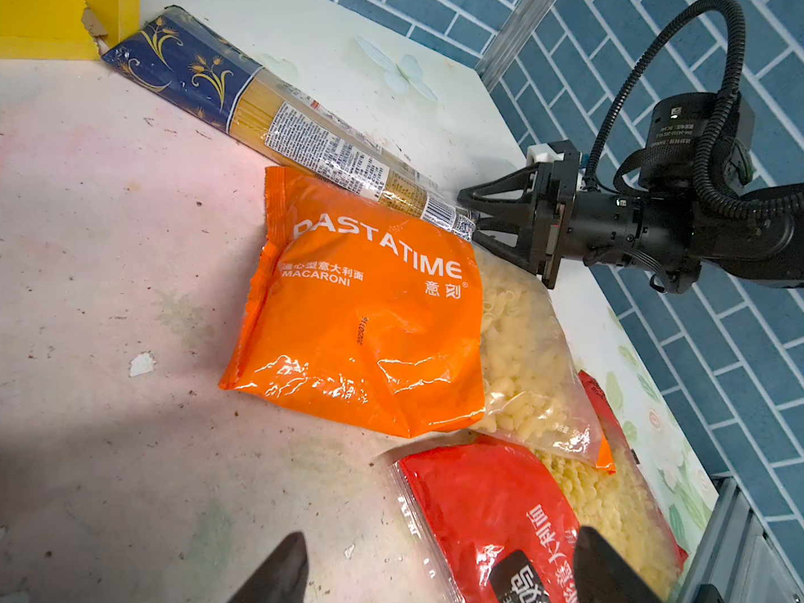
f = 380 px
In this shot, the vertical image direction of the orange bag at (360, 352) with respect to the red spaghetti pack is up.
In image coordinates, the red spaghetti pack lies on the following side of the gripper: right.
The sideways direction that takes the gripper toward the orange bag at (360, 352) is left.
